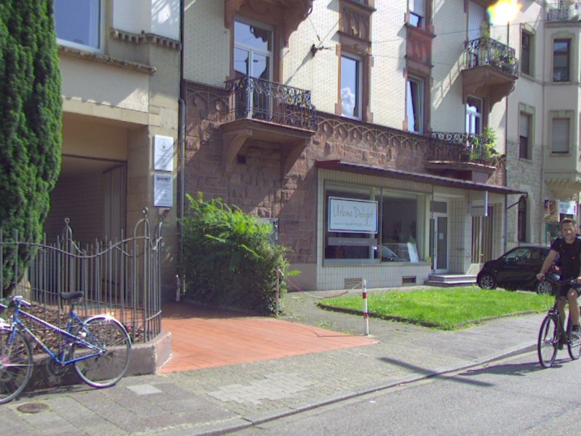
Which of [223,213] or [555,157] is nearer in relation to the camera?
[223,213]

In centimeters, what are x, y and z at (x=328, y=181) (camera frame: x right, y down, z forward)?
(114, -108, 1889)

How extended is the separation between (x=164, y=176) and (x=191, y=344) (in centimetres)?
611

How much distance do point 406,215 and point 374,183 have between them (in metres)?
6.32

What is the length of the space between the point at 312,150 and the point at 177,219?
16.8ft

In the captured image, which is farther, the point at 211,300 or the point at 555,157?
the point at 555,157

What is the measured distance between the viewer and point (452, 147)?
22.6 m

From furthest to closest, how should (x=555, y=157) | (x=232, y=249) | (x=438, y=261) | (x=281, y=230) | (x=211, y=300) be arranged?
(x=555, y=157) > (x=438, y=261) > (x=281, y=230) > (x=211, y=300) > (x=232, y=249)

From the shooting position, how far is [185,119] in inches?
559

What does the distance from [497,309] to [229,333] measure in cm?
637

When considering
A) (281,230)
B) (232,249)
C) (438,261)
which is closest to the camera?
(232,249)

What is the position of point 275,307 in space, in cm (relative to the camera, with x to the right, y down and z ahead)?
(-29, 168, 1165)

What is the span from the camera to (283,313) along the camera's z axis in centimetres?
1157

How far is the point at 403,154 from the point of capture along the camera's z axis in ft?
67.5

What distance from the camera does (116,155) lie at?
13.6m

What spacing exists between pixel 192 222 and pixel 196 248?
58 cm

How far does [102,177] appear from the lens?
1531 cm

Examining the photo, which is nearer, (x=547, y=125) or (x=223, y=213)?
(x=223, y=213)

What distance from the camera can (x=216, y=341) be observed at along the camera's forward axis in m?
8.56

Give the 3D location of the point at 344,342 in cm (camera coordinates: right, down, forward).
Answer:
(79, 179, 900)

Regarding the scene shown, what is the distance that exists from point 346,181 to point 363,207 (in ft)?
3.12

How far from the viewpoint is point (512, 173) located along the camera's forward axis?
85.1 feet

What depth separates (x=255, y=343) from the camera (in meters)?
8.46
